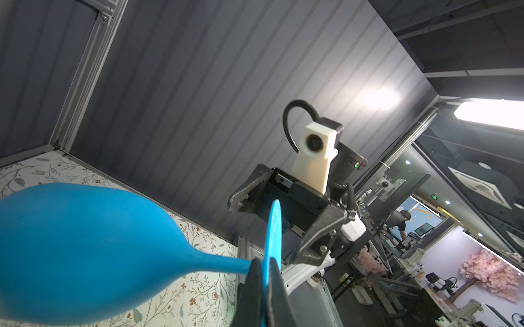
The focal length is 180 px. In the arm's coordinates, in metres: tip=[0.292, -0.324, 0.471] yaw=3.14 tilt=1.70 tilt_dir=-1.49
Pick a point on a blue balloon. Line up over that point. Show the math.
Blue balloon: pixel (85, 248)
Where the gripper would land: (260, 269)
Error right in the picture ≈ -0.078 m
Error up in the picture ≈ 0.001 m
Picture right, in the arm's axes = (cos(yaw), sin(yaw)) = (cos(3.14), sin(3.14)) = (-1.000, 0.002)
Picture up, in the arm's axes = (-sin(yaw), cos(yaw)) = (-0.002, -1.000)
Move = error right * picture right + error up * picture up = -0.078 * (-1.000, 0.002) + 0.001 * (-0.002, -1.000) = (0.078, -0.001) m
Target = tip + move = (0.292, -0.324) + (0.078, -0.001) = (0.370, -0.325) m
Distance to move = sqrt(0.078^2 + (-0.001)^2) = 0.078 m
Already lined up (within 0.02 m)? 0.078 >= 0.02, so no
